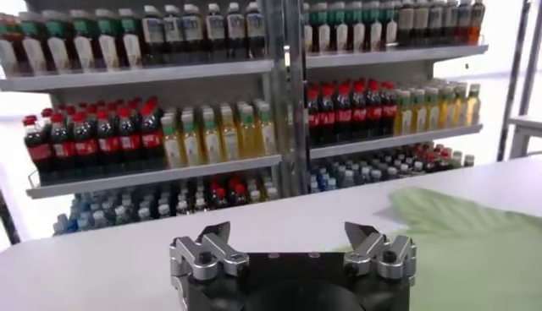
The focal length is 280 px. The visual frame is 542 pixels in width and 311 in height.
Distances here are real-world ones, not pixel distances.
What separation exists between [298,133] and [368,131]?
383mm

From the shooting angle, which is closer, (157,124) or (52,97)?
(157,124)

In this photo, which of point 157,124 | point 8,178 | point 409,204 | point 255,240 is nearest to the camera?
point 255,240

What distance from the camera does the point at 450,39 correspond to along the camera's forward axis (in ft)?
3.956

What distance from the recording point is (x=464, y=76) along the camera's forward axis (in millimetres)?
1909

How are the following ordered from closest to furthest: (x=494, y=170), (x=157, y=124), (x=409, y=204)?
(x=409, y=204) < (x=494, y=170) < (x=157, y=124)

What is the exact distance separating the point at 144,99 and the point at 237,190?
0.598 m

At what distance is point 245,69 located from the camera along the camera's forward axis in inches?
39.63

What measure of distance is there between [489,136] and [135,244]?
2532 mm

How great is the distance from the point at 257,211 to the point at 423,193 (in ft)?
1.098

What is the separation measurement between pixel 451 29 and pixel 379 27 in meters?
0.355

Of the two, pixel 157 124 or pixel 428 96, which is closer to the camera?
pixel 157 124

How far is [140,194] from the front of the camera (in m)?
1.201

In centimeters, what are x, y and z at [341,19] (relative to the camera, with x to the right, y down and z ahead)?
(27.5, -54.5, 108.1)

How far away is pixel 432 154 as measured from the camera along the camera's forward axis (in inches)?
50.75

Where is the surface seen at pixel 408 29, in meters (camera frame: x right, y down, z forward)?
(0.569, -0.541, 1.146)

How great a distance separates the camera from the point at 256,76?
1.346 metres

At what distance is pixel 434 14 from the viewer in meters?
1.149

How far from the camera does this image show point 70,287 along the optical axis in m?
0.374

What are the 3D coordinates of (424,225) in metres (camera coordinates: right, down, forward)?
(0.254, 0.108, 0.459)

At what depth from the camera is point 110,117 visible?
0.976m

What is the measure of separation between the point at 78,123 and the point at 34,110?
71.9 cm
